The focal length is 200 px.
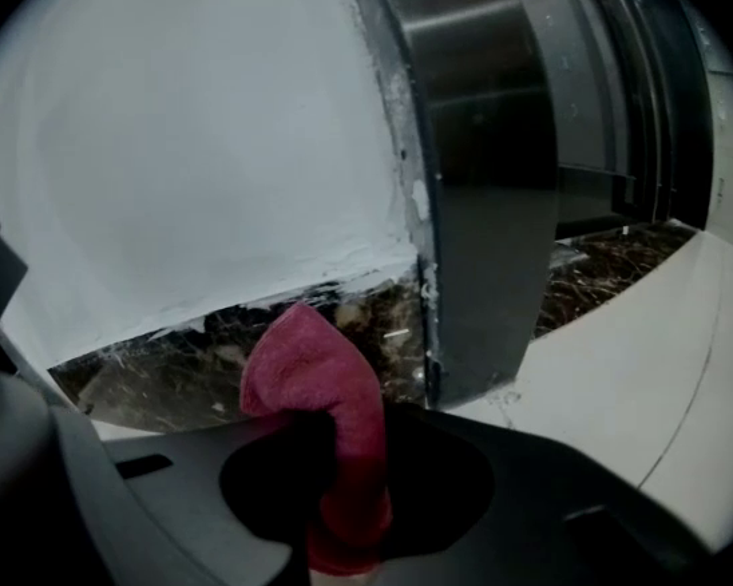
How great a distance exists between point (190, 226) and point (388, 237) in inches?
4.01

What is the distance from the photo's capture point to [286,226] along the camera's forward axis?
0.290 ft

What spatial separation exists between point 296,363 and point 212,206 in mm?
87

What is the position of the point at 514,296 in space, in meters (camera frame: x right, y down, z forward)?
(0.075, 0.001, 0.090)

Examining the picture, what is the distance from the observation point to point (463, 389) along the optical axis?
0.386 feet

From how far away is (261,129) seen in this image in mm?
69

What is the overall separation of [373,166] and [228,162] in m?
0.068

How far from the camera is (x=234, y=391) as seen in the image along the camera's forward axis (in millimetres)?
107

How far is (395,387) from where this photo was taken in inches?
4.66

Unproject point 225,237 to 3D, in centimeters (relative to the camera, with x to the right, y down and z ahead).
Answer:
(-7.0, -2.8, 8.6)

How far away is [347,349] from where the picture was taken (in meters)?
0.093

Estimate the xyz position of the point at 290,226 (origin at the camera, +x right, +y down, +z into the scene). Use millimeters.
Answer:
(-35, -31, 89)

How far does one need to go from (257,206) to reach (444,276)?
0.292 ft

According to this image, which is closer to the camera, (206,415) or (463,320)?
(463,320)

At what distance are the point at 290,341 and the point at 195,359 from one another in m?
0.067

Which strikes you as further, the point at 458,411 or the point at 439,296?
the point at 458,411

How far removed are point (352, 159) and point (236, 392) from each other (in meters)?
0.149

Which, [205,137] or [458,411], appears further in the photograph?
[458,411]

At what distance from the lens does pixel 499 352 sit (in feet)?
0.352

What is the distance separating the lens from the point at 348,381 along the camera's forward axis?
0.288 feet

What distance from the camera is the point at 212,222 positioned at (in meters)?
0.082
